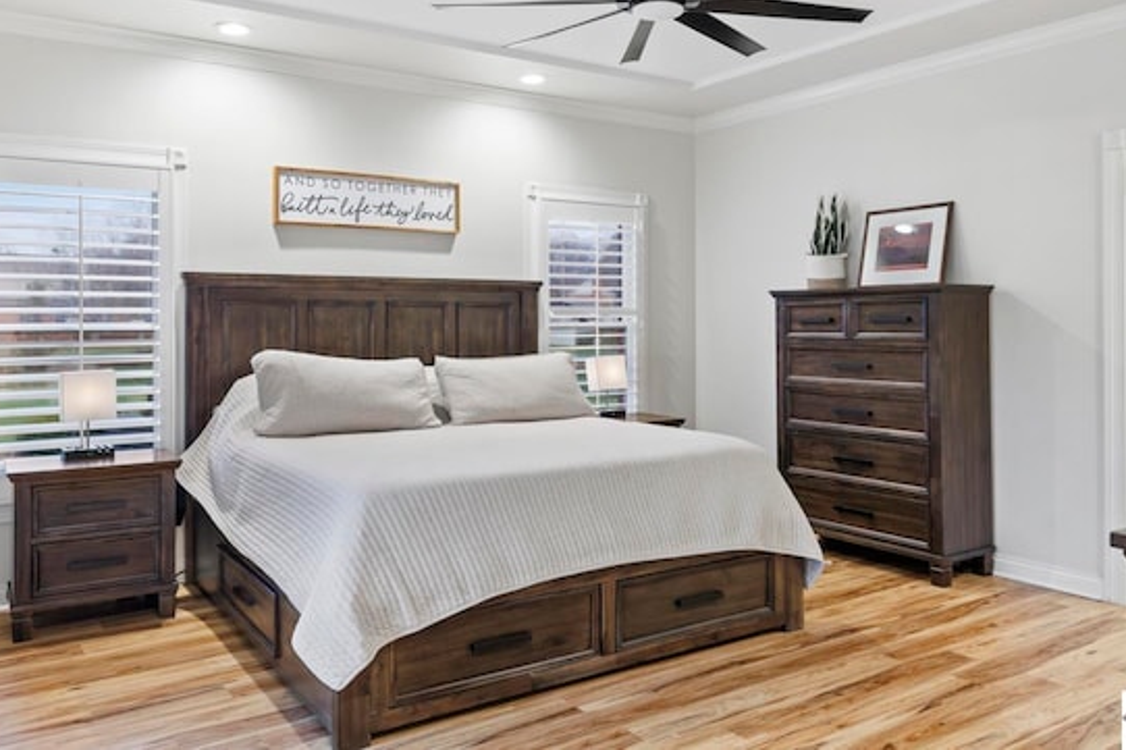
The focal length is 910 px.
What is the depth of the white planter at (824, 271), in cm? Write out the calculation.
Opposite edges: (806, 271), (847, 271)
Physical size ≈ 23.2 cm
Apparent size = 847 − 806 = 41 px
Distance = focal length × physical size ÷ apparent size = 910 × 23.2 ÷ 41 = 514.9 cm
